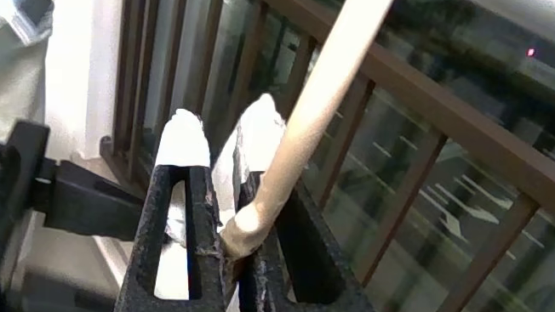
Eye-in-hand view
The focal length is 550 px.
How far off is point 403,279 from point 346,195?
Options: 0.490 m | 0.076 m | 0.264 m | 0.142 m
0.142 m
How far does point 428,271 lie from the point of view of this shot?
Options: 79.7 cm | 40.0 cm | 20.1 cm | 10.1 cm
79.7 cm
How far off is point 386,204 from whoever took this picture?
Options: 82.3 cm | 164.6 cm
82.3 cm
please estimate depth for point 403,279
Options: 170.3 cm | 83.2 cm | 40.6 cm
83.2 cm
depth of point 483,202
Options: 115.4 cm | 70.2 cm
70.2 cm
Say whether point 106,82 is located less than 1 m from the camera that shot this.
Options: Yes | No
No
